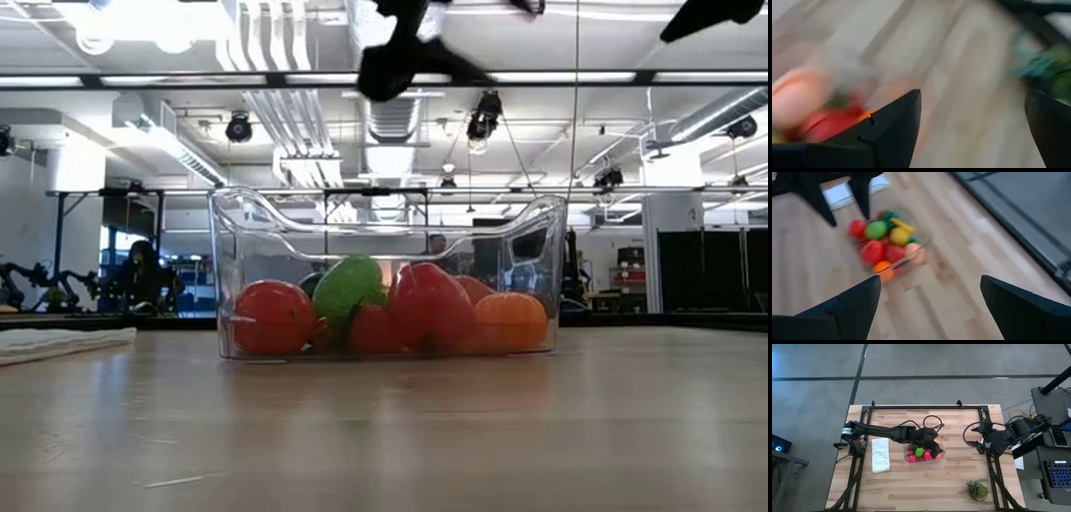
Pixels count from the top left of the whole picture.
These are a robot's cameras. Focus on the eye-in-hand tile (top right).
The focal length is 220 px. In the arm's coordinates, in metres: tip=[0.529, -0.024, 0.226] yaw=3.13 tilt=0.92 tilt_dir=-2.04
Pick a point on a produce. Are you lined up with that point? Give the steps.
Produce: at (800, 108)
Going straight down, the gripper lands at: (879, 137)
Offset right in the picture: about -0.086 m
Offset up in the picture: about 0.018 m
Picture right, in the arm's axes = (cos(yaw), sin(yaw)) = (cos(3.13), sin(3.13)) = (-1.000, 0.012)
Picture up, in the arm's axes = (-sin(yaw), cos(yaw)) = (-0.012, -1.000)
Move = offset right * picture right + offset up * picture up = -0.086 * (-1.000, 0.012) + 0.018 * (-0.012, -1.000) = (0.086, -0.019) m
Goal = tip + move = (0.529, -0.024) + (0.086, -0.019) = (0.615, -0.043) m
Length of the move = sqrt(0.086^2 + (-0.019)^2) = 0.088 m
Lined up (within 0.02 m)? 0.088 >= 0.02, so no
